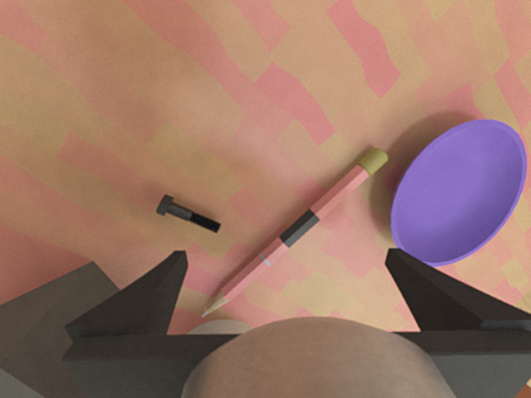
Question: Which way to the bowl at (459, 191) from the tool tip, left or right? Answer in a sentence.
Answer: For alignment with the bowl, the direction of travel is right.

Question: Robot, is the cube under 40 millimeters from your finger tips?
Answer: no

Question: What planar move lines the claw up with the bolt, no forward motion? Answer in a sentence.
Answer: Along its own axes, the gripper should go toward the bolt by 47 millimeters left and 14 millimeters up.

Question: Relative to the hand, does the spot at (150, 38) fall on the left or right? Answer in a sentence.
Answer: The spot at (150, 38) is positioned to the gripper's left.

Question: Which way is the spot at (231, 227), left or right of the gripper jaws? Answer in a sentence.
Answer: Aligning the TCP with the spot at (231, 227) requires a shift to the left.

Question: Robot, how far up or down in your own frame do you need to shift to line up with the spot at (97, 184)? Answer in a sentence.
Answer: The TCP, moving up or down in the tool frame to center on the spot at (97, 184), needs to go 29 millimeters up.

